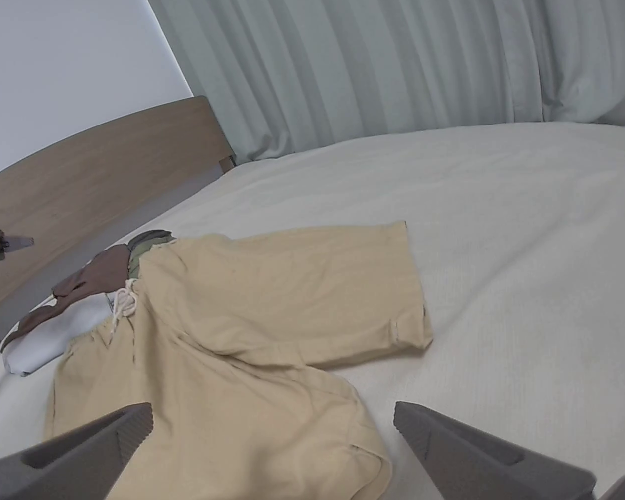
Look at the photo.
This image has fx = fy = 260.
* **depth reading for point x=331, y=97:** 1.081 m
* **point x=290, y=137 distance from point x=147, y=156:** 0.706 m
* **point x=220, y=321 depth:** 0.232 m
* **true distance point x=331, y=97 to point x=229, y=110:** 0.549 m
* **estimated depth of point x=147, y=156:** 1.017 m
